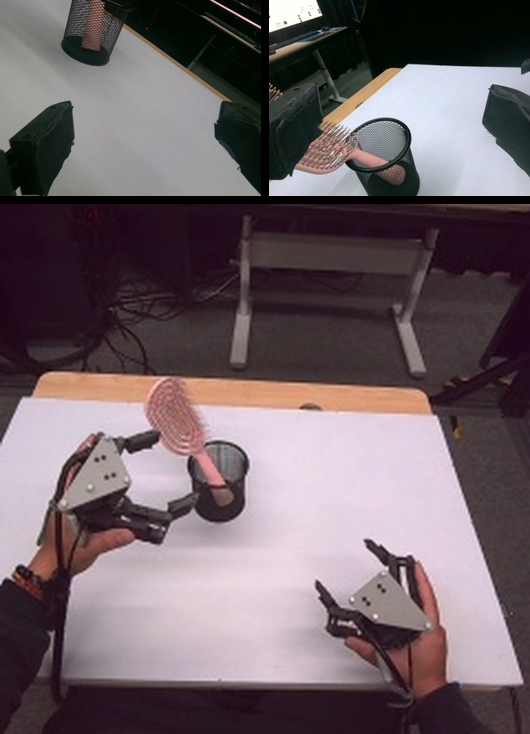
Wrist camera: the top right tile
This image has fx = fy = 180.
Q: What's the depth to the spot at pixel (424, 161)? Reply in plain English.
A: Measured from the camera, the spot at pixel (424, 161) is 30.4 cm away.
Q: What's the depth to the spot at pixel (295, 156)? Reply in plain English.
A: Measured from the camera, the spot at pixel (295, 156) is 7.1 cm away.
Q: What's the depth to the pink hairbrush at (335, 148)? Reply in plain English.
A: Measured from the camera, the pink hairbrush at (335, 148) is 19.1 cm away.
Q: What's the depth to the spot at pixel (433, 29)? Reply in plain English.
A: Measured from the camera, the spot at pixel (433, 29) is 124.8 cm away.
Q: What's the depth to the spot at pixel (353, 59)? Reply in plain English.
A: Measured from the camera, the spot at pixel (353, 59) is 257.4 cm away.
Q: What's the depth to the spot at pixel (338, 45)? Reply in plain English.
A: Measured from the camera, the spot at pixel (338, 45) is 233.6 cm away.
